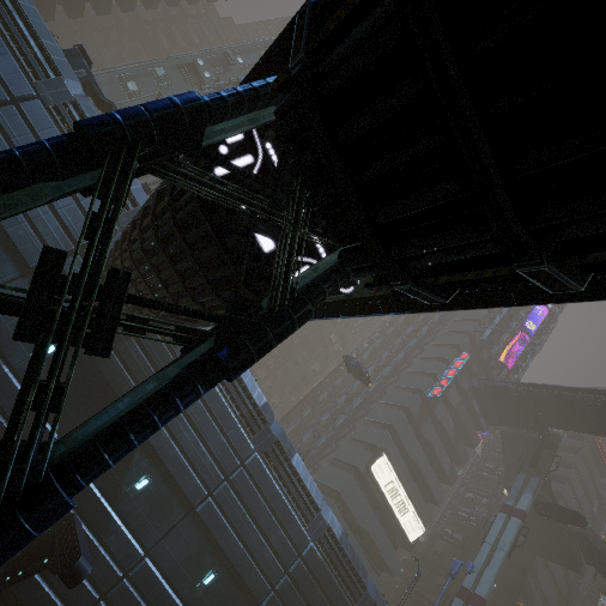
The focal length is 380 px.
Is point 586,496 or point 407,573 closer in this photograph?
point 407,573

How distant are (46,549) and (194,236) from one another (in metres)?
12.9

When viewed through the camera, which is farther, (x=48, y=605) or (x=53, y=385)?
(x=48, y=605)

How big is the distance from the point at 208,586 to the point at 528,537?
49826mm

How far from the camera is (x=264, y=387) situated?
208 feet

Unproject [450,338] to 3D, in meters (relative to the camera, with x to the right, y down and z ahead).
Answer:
(19.30, 4.53, 50.93)

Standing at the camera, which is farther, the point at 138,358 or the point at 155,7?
the point at 155,7

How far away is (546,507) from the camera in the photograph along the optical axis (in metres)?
40.4

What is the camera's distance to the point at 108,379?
1541cm

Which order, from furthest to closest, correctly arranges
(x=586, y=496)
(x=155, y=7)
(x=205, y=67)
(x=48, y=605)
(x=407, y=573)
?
(x=586, y=496) → (x=407, y=573) → (x=155, y=7) → (x=205, y=67) → (x=48, y=605)

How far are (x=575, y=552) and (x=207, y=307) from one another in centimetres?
5821

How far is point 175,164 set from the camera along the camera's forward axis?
4986 mm

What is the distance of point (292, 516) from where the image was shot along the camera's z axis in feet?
65.2

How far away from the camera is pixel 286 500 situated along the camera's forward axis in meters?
20.2

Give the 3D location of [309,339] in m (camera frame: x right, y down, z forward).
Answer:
(1.09, 6.41, 68.79)

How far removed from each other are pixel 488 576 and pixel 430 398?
16.5 m

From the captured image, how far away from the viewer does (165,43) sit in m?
62.0

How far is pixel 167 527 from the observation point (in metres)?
16.5

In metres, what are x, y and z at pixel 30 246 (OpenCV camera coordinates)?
(-10.33, -2.17, 14.18)

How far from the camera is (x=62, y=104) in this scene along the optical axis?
1555 centimetres

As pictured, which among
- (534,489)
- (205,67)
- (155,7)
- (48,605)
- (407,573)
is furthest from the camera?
(407,573)

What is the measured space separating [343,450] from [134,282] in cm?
3454

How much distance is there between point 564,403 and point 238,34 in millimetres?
79384
